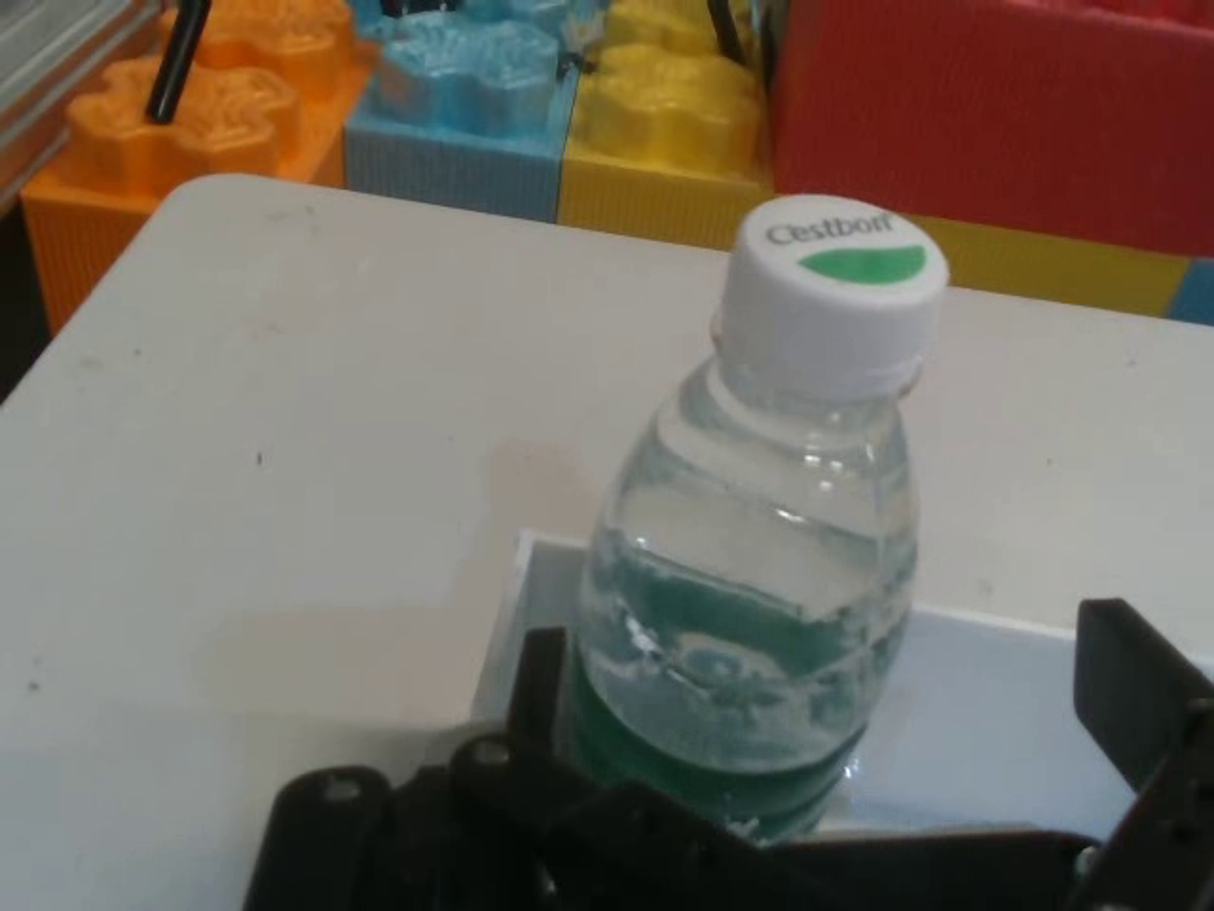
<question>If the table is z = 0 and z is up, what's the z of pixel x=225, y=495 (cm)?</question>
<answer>approx. 0.0 cm</answer>
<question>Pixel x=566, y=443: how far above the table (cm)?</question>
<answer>approx. 0.0 cm</answer>
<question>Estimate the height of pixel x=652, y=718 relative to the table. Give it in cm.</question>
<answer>approx. 10.4 cm</answer>
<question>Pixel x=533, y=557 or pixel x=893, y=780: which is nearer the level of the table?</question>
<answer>pixel x=893, y=780</answer>
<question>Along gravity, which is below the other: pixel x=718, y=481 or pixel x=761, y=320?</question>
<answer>pixel x=718, y=481</answer>
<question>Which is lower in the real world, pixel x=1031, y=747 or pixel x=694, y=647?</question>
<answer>pixel x=1031, y=747</answer>
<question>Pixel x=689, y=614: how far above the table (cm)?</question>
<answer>approx. 12.6 cm</answer>
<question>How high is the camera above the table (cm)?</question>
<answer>approx. 26.8 cm</answer>
